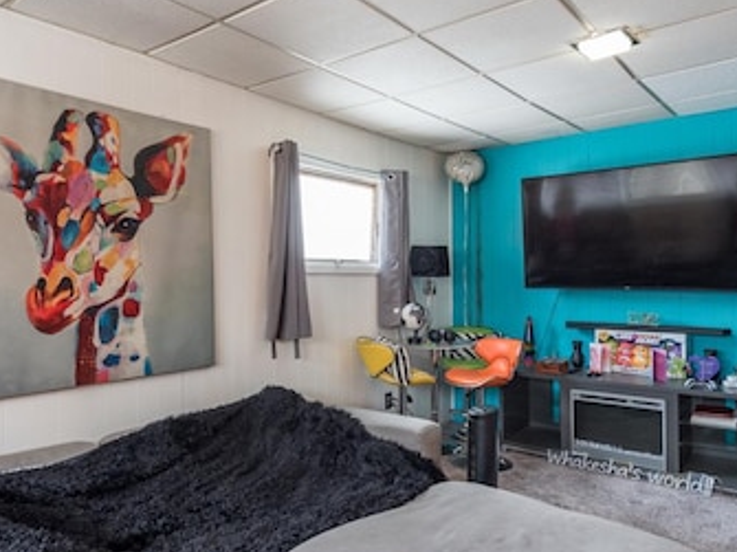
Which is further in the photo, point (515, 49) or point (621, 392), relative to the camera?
point (621, 392)

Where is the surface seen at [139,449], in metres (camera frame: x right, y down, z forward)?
(-0.97, 0.75, 2.47)

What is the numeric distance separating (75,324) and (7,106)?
3.10 ft

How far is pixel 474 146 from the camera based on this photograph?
477cm

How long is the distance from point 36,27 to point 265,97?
1.25 m

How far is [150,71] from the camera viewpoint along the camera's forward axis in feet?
9.53

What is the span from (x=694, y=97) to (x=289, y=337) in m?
2.95

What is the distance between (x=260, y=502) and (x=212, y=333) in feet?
3.75

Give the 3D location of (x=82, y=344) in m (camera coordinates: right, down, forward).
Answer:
(-1.27, 0.31, 2.59)

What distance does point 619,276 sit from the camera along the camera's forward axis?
388 cm

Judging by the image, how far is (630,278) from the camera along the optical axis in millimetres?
3838

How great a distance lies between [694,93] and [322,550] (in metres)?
3.35

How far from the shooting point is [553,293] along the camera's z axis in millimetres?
4468

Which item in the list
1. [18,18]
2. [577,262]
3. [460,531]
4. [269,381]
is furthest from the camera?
[577,262]

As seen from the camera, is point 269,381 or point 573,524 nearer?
point 573,524

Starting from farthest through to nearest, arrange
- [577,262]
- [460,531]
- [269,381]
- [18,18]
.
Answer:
[577,262] > [269,381] > [18,18] > [460,531]

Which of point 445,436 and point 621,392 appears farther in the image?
point 445,436

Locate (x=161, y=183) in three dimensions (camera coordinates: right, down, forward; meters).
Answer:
(-1.02, -0.46, 2.88)

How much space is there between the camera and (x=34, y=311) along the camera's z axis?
96.4 inches

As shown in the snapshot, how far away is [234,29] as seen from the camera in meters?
2.56

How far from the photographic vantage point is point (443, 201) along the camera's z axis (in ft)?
16.4

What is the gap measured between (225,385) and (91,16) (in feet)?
6.26

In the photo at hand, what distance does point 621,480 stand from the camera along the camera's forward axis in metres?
3.50
